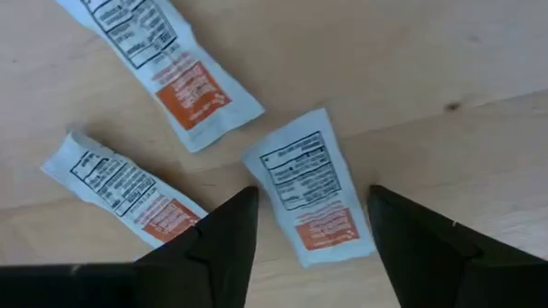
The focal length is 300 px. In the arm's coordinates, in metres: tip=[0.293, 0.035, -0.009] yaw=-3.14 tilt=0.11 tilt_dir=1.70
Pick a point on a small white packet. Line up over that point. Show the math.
Small white packet: pixel (95, 173)
Going straight down, the gripper lands at: (310, 196)
Offset right in the picture ≈ -0.075 m
Offset up in the picture ≈ 0.010 m
Picture right, in the arm's axes = (cos(yaw), sin(yaw)) = (cos(-3.14), sin(-3.14)) = (-1.000, -0.002)
Picture up, in the arm's axes = (-sin(yaw), cos(yaw)) = (0.002, -1.000)
Move = offset right * picture right + offset up * picture up = -0.075 * (-1.000, -0.002) + 0.010 * (0.002, -1.000) = (0.075, -0.010) m
Goal = tip + move = (0.293, 0.035) + (0.075, -0.010) = (0.368, 0.025) m
Distance to move = sqrt(0.075^2 + (-0.010)^2) = 0.076 m
Lined up already (within 0.02 m)? 0.076 >= 0.02, so no
